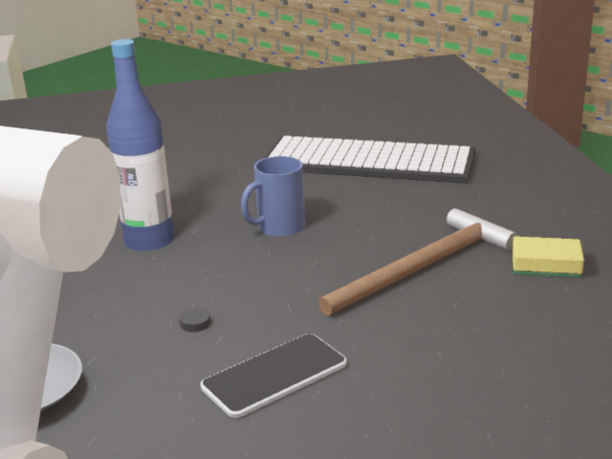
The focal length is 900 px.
How much more distant from the viewpoint is the mug located at <277, 196> than the cap located at <194, 319>?
A) 186 millimetres
B) 269 millimetres
-> A
Measure the straight-line distance from the sponge located at <547, 257> to the cap located at <194, 319>.
A) 472 millimetres
B) 1031 millimetres
-> A
Judge whether the sponge located at <547, 257> lies more than 600 millimetres away from the camera.
A) Yes
B) No
-> A
What's the camera depth reading for the phone located at <272, 375>?
A) 545 millimetres
B) 1023 millimetres
-> B
Tell me the distance from the camera to the spot at <26, 382>.
A) 666 millimetres
B) 1102 millimetres
C) 1821 millimetres
D) 3010 millimetres
-> A
